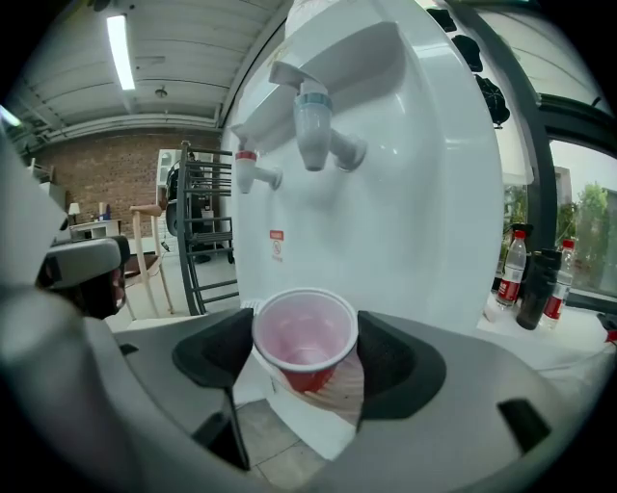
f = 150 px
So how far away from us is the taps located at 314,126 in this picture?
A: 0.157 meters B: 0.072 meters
B
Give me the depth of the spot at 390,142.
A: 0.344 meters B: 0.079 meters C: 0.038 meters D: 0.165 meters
B
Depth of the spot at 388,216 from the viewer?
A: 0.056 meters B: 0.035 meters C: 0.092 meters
C
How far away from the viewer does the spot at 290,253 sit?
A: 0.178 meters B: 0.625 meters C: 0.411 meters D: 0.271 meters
A
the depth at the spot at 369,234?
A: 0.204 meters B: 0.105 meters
B
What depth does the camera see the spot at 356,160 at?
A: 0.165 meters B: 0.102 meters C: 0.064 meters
B
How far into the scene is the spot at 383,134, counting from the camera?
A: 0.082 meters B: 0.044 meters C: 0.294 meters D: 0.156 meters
A
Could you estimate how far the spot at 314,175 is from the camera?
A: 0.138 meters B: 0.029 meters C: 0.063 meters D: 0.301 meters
A
